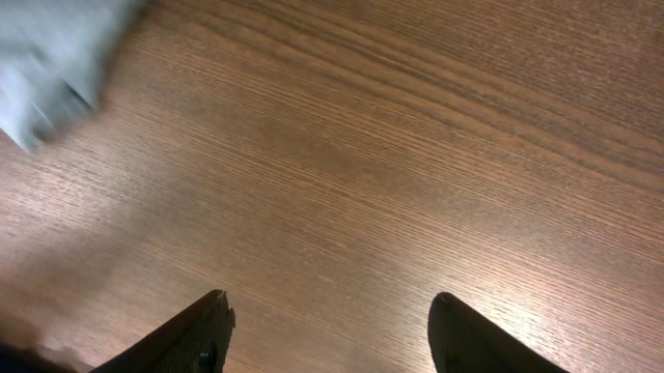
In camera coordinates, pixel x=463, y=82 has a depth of 207 mm.
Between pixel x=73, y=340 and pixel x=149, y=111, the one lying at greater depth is pixel x=73, y=340.
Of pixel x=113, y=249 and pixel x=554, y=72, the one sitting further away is pixel x=113, y=249.
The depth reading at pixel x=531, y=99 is 203 mm.
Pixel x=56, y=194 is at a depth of 271 mm.
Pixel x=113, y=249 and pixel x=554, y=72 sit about 340 mm from each other.
